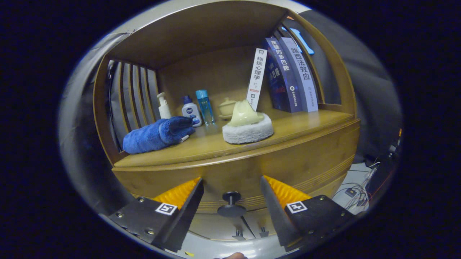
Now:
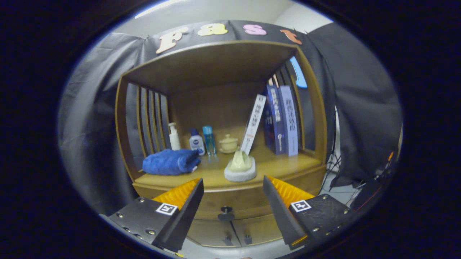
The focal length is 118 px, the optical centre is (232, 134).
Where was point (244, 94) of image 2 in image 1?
[241, 56]
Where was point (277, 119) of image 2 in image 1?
[285, 68]
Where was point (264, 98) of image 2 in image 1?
[265, 50]
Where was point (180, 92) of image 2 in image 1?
[169, 64]
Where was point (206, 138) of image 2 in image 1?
[202, 104]
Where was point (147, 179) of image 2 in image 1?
[127, 160]
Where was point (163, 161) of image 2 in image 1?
[143, 132]
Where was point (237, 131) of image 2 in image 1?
[237, 93]
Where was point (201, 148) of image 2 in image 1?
[197, 118]
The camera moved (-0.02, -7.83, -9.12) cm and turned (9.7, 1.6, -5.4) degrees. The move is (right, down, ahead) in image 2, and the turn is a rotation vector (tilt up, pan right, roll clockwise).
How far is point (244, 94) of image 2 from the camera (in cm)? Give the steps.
In image 1: (241, 56)
Lens distortion: too large to triangulate
Depth: about 54.9 cm
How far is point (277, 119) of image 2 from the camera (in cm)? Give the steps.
In image 1: (285, 68)
Lens distortion: too large to triangulate
Depth: about 35.4 cm
